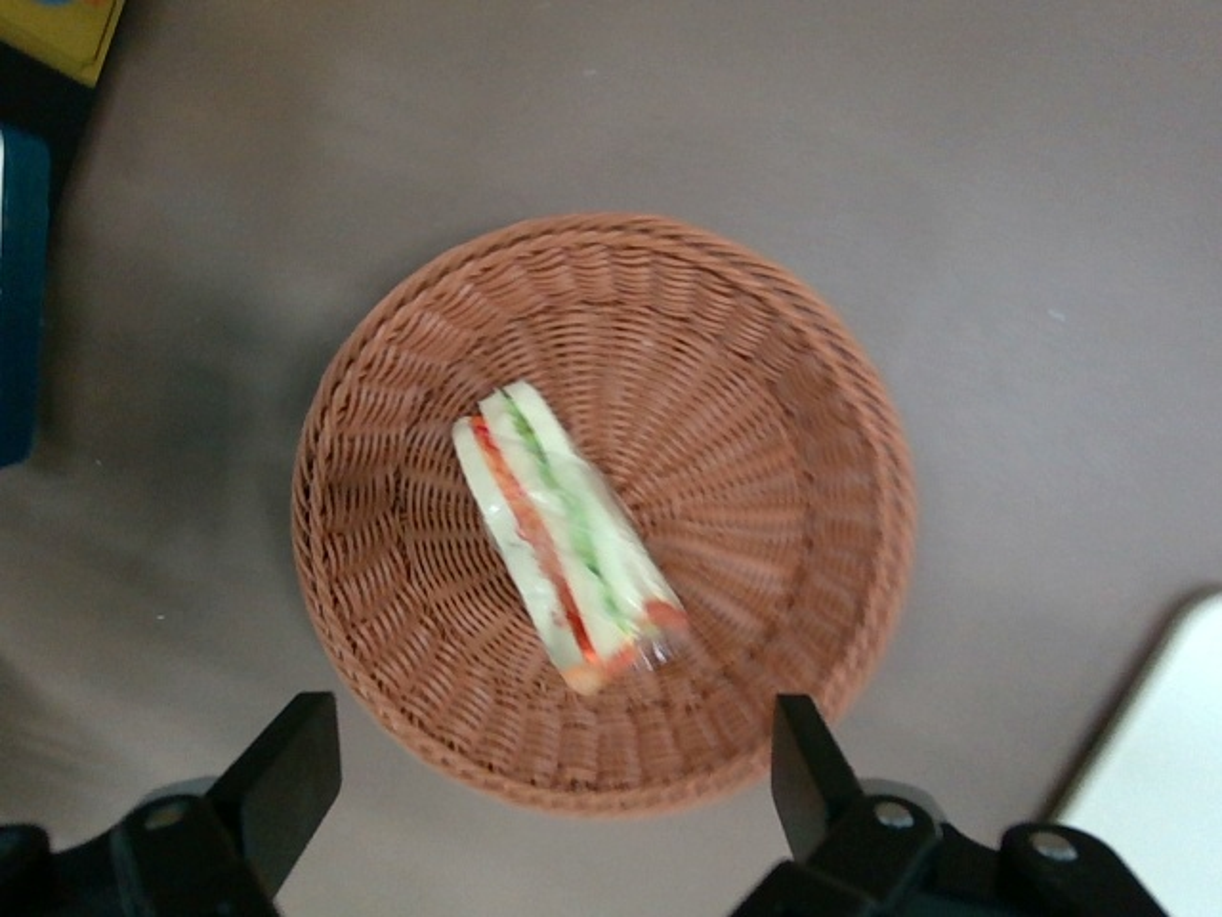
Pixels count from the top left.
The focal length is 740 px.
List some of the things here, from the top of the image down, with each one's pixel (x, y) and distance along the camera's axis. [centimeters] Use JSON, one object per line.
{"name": "brown wicker basket", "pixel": [757, 451], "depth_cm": 37.9}
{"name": "wrapped sandwich", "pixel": [594, 597], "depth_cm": 28.9}

